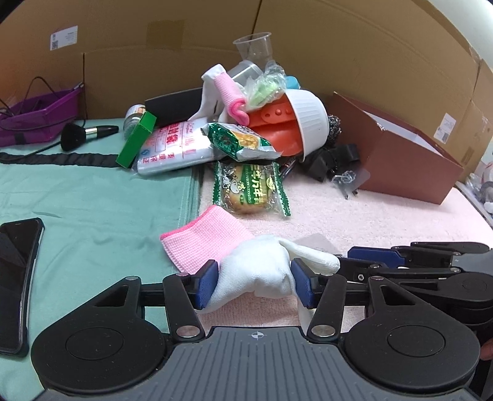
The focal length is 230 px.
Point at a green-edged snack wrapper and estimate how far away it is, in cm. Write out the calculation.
Pixel: (251, 188)
Opposite edges: (214, 185), (284, 189)
Apparent size = √((284 − 214)² + (189 − 185)²) = 70 px
Physical size ≈ 8.0 cm
Depth = focal length × physical size / apparent size = 230 × 8.0 / 70 = 26.3 cm
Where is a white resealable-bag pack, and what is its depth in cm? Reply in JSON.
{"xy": [172, 148], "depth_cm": 26.8}
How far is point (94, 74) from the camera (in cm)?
32.4
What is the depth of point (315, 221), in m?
0.262
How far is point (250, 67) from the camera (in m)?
0.322
